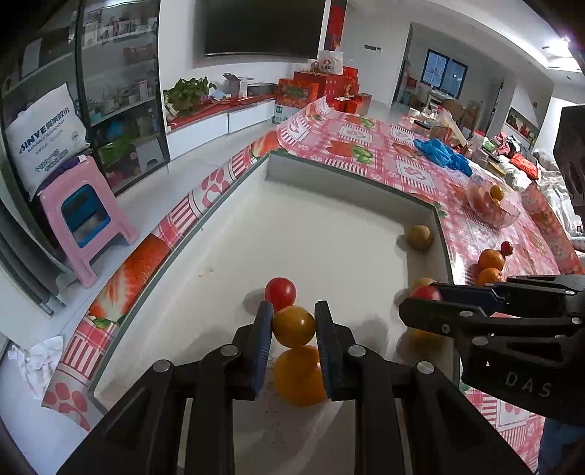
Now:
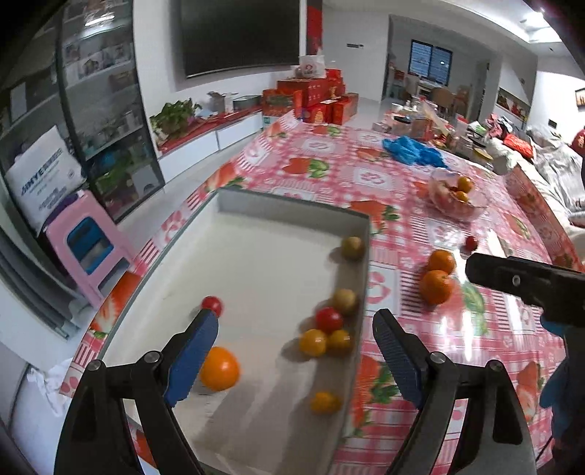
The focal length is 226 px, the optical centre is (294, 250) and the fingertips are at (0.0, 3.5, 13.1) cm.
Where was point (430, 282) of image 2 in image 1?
[490, 278]
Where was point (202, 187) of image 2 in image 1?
[247, 151]
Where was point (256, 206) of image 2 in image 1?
[313, 179]
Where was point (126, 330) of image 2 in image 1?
[147, 317]
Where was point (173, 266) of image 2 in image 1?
[214, 234]
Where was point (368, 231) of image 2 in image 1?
[433, 222]
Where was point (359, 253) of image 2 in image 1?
[427, 243]
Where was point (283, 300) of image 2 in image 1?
[360, 287]
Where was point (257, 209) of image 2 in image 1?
[313, 182]
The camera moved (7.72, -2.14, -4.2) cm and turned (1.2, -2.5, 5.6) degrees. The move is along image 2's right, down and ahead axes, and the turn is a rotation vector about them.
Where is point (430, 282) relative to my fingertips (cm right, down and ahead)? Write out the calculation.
Match in image 1: (490, 278)
Lens distortion: too large to triangulate
Estimated depth ≈ 20.8 cm
Right of the camera ≈ 14.5 cm
Down from the camera ≈ 3.4 cm
Offset = (right, down, depth) - fingertips = (14.5, 3.4, 20.8) - (0.0, 3.5, 13.1) = (14.5, -0.1, 7.7) cm
Is that point where the fingertips would close? no
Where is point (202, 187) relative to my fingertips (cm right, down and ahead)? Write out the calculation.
Match in image 1: (247, 151)
Lens distortion: too large to triangulate
Estimated depth ≈ 30.3 cm
Right of the camera ≈ -13.5 cm
Down from the camera ≈ -9.1 cm
Offset = (right, down, depth) - fingertips = (-13.5, -9.1, 30.3) - (0.0, 3.5, 13.1) = (-13.5, -12.6, 17.2) cm
Is that point where the fingertips would close? no
